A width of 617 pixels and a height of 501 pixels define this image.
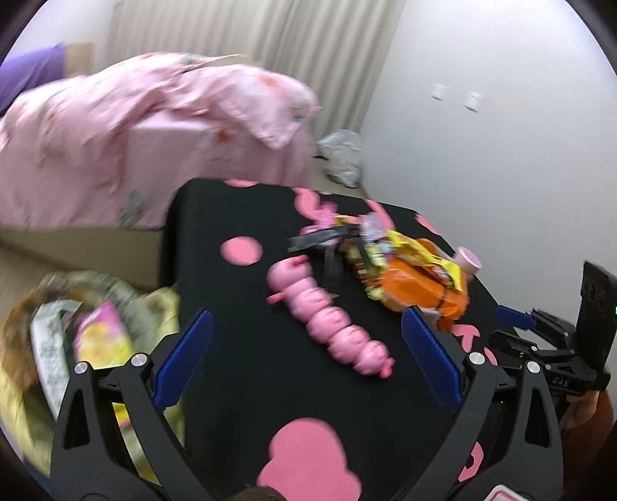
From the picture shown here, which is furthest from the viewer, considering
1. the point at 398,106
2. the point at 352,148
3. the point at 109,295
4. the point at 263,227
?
the point at 352,148

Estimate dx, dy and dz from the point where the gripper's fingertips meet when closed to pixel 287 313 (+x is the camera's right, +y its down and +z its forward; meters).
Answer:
(-0.017, 0.028, 0.082)

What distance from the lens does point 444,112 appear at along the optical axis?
3.012 feet

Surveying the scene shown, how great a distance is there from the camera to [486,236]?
693mm

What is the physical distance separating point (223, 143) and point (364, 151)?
171.2 centimetres

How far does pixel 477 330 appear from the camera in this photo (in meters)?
0.280

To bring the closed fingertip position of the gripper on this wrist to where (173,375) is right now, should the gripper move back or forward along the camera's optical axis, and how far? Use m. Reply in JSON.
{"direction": "back", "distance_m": 0.064}

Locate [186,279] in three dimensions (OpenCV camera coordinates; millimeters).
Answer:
(-113, 32, 205)

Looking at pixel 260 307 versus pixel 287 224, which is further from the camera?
pixel 287 224

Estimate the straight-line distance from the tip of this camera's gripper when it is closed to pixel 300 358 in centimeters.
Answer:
7.8

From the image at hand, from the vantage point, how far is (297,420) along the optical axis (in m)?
0.138

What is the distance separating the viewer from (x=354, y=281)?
27.9 cm

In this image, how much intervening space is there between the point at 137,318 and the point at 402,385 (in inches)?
10.00

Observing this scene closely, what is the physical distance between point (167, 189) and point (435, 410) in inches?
23.40

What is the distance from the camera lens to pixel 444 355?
0.226 feet

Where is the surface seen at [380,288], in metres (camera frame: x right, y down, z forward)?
(0.084, 0.049, 0.255)

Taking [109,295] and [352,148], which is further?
[352,148]

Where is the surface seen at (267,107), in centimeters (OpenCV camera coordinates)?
(-6.7, -24.7, 36.9)

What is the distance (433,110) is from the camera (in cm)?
100.3

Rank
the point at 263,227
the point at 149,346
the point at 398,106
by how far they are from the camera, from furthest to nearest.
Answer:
the point at 398,106 → the point at 263,227 → the point at 149,346

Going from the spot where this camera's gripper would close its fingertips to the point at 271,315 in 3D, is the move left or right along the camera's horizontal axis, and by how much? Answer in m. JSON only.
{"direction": "left", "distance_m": 0.031}

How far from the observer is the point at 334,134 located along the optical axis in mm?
1796

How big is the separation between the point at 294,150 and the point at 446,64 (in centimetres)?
117.8

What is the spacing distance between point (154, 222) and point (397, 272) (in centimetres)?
54.0

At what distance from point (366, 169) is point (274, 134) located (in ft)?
5.161

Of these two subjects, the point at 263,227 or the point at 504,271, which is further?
the point at 504,271

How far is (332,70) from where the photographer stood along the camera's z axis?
5.538 ft
